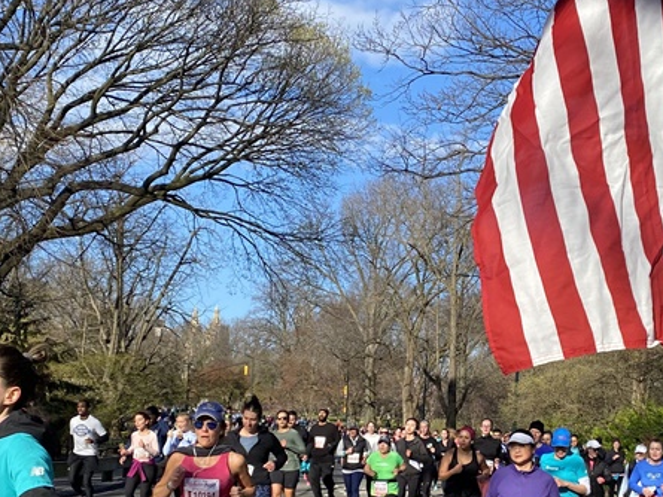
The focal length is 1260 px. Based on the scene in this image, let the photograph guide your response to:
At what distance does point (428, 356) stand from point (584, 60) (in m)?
58.9

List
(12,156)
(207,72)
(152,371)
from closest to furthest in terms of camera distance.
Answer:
(12,156)
(207,72)
(152,371)

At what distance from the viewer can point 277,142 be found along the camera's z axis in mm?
27251

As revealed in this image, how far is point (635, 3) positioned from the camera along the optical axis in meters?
5.38

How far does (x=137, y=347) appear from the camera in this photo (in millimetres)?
52224

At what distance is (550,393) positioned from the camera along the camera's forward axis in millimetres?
59236

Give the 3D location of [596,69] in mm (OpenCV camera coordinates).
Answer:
(1142, -774, 5344)

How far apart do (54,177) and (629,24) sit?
17187 mm

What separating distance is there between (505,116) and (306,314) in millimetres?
58155

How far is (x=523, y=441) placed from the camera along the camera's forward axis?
10641 millimetres

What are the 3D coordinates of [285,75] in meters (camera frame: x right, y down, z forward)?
(-0.98, -3.71, 27.04)

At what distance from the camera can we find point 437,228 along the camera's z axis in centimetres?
5657

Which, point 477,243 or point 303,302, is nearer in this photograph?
point 477,243

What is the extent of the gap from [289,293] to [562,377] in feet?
111

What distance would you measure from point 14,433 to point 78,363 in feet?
134

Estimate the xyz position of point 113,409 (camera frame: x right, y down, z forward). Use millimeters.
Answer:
(-7313, 5464, 43477)

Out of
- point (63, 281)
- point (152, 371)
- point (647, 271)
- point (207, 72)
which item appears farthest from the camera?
point (63, 281)

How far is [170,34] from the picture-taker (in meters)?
25.5

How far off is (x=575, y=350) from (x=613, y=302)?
0.90 ft

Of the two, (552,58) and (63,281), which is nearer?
(552,58)

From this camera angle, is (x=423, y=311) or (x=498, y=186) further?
(x=423, y=311)

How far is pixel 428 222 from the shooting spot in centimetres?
5735

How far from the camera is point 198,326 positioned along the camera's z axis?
6749cm
